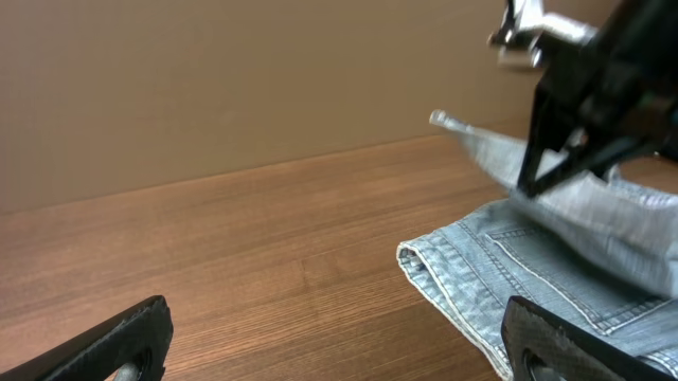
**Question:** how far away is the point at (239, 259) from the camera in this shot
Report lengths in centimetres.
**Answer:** 40 centimetres

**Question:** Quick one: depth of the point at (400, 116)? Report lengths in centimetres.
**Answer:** 65 centimetres

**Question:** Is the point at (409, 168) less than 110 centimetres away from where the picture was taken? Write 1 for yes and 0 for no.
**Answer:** 1

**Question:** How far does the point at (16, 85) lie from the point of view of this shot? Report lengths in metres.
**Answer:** 0.45 metres

